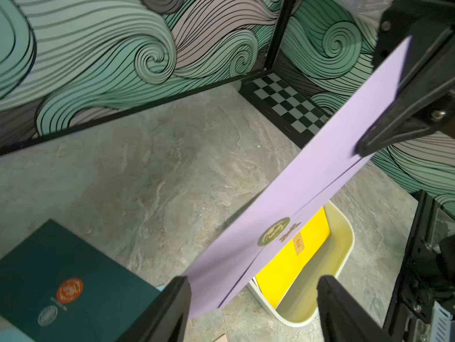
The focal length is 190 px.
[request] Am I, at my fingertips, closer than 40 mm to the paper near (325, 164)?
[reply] No
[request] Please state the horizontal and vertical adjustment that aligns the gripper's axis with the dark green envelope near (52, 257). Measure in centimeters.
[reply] Left 30.9 cm and down 15.1 cm
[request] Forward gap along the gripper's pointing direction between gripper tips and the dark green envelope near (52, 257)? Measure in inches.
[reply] 5.8 in
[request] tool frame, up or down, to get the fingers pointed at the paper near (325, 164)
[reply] Up
